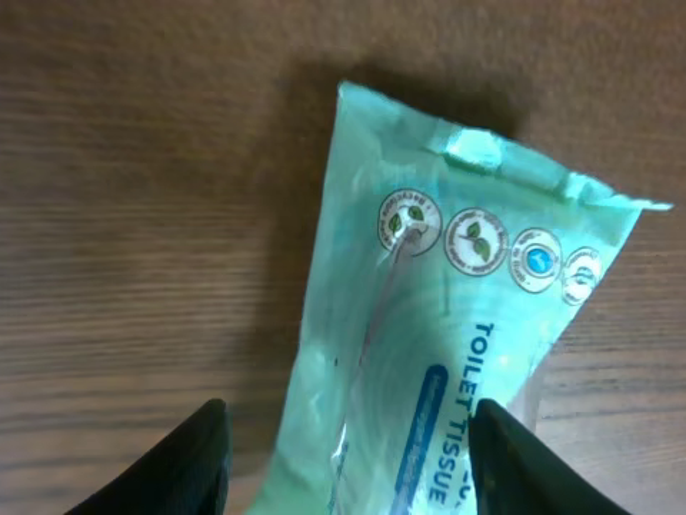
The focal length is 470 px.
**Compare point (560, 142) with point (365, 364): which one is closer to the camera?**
point (365, 364)

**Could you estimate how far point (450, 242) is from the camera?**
9.5cm

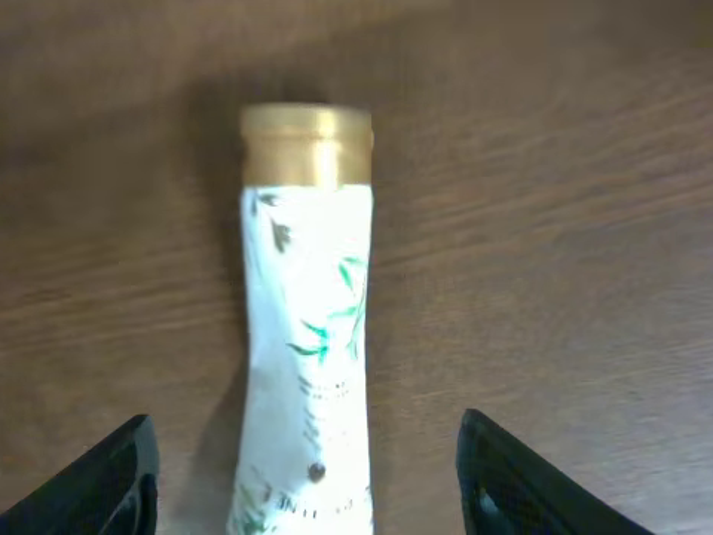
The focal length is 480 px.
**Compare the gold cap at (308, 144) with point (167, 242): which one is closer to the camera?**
the gold cap at (308, 144)

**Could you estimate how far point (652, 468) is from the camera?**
21.4cm

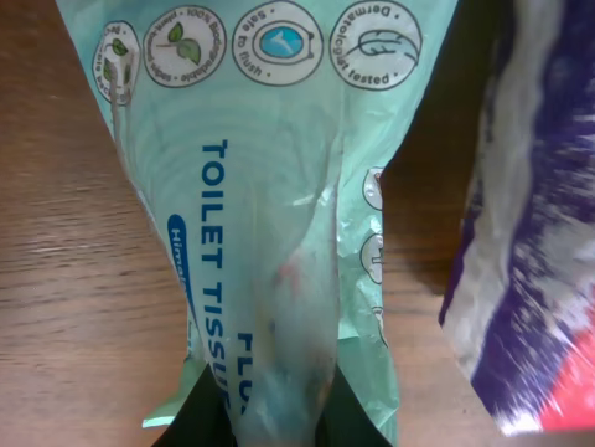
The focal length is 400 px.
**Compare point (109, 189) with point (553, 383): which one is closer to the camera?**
point (553, 383)

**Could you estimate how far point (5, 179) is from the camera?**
13.2cm

